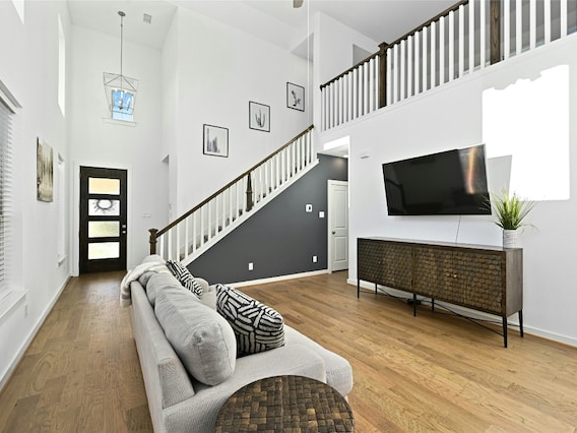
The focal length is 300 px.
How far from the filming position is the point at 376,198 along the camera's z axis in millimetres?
4802

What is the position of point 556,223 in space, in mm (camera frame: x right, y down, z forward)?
(2565, 64, 2837)

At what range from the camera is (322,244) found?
6204mm

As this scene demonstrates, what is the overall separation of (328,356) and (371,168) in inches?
146

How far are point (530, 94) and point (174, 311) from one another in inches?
150

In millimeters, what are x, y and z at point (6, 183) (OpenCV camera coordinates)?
(-2324, -272, 2590)

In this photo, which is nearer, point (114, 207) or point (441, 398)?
point (441, 398)

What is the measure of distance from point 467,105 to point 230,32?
5.02m

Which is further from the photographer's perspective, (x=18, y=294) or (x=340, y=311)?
(x=340, y=311)

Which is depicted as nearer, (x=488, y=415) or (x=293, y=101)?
(x=488, y=415)

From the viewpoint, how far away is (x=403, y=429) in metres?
1.71

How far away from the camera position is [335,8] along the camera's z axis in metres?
5.92

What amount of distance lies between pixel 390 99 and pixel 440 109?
0.95m

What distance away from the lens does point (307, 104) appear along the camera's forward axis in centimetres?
746

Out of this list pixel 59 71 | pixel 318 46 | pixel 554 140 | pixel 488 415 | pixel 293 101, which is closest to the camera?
pixel 488 415

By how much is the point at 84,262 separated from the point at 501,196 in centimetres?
735

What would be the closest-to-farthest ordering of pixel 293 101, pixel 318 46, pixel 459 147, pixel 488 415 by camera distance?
pixel 488 415
pixel 459 147
pixel 318 46
pixel 293 101

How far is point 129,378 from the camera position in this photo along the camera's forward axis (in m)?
2.36

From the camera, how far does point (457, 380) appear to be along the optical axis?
7.21 feet

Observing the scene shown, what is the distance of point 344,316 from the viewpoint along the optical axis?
3.64 m

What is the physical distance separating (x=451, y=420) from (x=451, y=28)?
4.23 m

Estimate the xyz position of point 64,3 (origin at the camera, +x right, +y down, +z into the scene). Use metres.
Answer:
(-3.77, -3.59, 5.25)

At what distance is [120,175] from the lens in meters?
6.77
